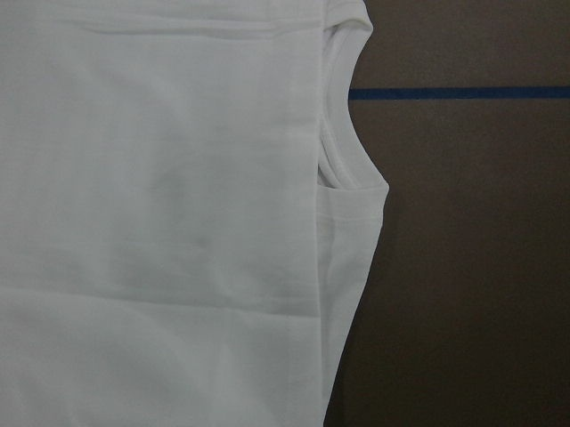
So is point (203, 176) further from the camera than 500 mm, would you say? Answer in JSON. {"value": false}
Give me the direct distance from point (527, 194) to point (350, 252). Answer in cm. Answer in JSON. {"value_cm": 12.7}
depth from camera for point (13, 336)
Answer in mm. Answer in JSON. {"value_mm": 292}
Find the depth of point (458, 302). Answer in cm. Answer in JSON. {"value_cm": 26.5}
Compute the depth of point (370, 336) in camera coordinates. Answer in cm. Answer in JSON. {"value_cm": 26.5}
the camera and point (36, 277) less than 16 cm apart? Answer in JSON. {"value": false}
